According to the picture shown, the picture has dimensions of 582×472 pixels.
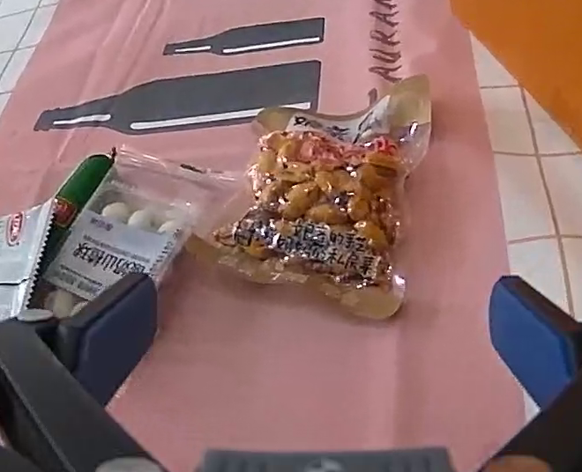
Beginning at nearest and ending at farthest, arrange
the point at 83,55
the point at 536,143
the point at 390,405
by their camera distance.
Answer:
the point at 390,405, the point at 536,143, the point at 83,55

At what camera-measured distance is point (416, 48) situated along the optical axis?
334 mm

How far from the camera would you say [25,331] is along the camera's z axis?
0.294ft

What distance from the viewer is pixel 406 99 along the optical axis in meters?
0.29

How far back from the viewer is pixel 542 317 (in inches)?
4.11

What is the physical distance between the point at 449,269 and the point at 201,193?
4.54 inches

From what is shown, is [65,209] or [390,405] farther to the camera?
[65,209]

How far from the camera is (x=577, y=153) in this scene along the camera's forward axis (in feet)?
0.89

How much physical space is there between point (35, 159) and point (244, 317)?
172 mm

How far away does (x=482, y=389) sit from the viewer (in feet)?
0.73

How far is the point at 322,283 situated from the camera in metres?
0.26

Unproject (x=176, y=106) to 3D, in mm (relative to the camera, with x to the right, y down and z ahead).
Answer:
(-63, -69, 354)

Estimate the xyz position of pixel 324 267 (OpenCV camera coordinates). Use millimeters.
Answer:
(13, 12, 260)

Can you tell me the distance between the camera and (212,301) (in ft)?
0.90

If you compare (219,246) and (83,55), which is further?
(83,55)

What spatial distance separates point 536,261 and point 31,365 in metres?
0.21

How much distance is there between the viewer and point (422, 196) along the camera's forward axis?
0.909 ft

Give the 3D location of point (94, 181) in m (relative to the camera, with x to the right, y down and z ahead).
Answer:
(-0.094, -0.024, 0.308)

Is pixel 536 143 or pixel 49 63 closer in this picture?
pixel 536 143

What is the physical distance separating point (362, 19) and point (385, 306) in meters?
0.18

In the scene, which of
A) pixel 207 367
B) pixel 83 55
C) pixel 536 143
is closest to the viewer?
pixel 207 367

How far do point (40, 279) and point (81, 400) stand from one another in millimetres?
222

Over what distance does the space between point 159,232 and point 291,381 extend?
9.1 centimetres
